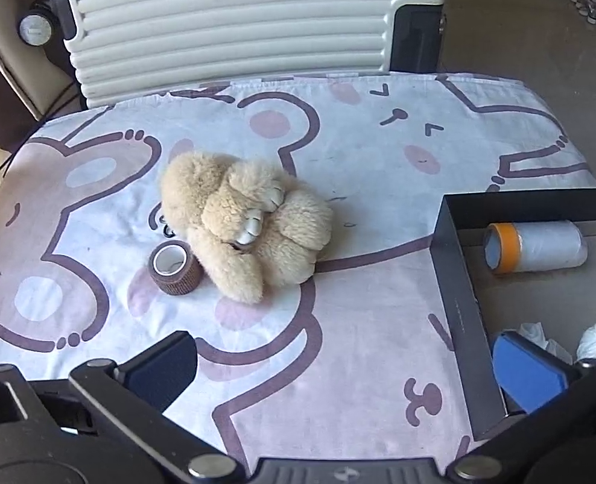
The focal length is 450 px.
Farther one, the point at column 190, row 298 or the cartoon sheet at column 377, row 128?
a) the point at column 190, row 298
b) the cartoon sheet at column 377, row 128
b) the cartoon sheet at column 377, row 128

Farther one, the point at column 338, row 408 or the point at column 90, row 135?
a) the point at column 90, row 135
b) the point at column 338, row 408
a) the point at column 90, row 135

Farther one, the point at column 289, row 408 or the point at column 360, row 31?
a) the point at column 360, row 31
b) the point at column 289, row 408
a) the point at column 360, row 31

Let me know the depth of the point at column 229, row 220.
a) 33 centimeters
b) 70 centimeters
c) 16 centimeters
a) 33 centimeters

What's the z-distance of the point at column 370, row 404 from the camera?
a) 30 centimeters
b) 5 centimeters
c) 17 centimeters
d) 9 centimeters
a) 30 centimeters

I want to know how far the point at column 289, row 408 is from the point at column 229, row 220.
a) 29 centimeters
b) 14 centimeters
b) 14 centimeters

How far does the cartoon sheet at column 377, row 128 sit from the point at column 338, row 408?
a) 67 centimeters
b) 31 centimeters
b) 31 centimeters

